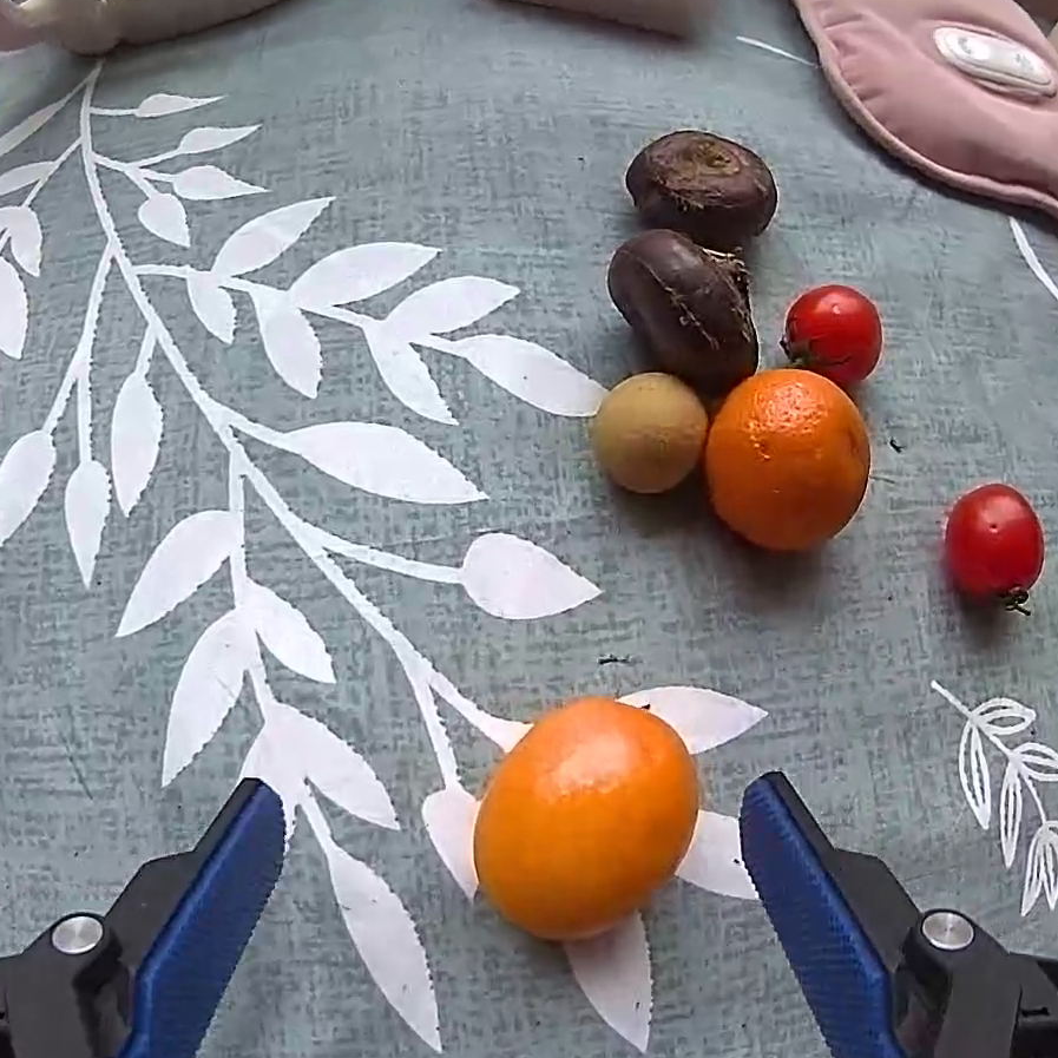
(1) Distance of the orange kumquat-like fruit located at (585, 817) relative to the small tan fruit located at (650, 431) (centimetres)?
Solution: Around 8 cm, point to point.
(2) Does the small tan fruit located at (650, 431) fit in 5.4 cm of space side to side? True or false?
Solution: True
